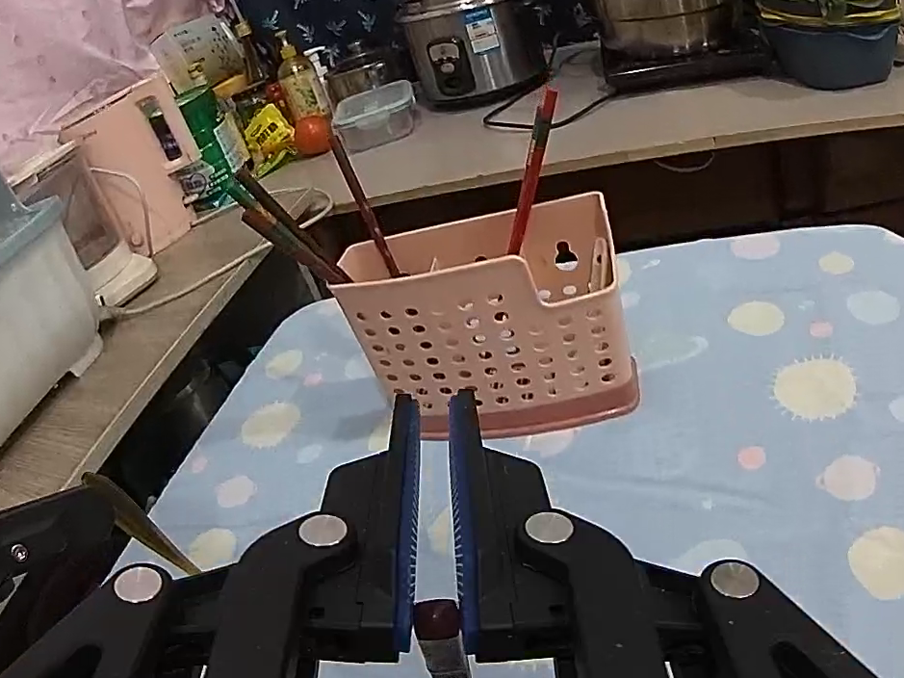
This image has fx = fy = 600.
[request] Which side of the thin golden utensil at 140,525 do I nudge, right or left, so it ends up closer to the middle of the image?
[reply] left
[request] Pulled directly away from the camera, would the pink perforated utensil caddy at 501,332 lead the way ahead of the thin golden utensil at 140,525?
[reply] yes
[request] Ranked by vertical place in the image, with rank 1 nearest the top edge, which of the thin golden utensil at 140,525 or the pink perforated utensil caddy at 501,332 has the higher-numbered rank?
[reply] the thin golden utensil
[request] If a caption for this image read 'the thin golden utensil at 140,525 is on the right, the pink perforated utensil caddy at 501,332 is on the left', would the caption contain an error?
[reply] yes
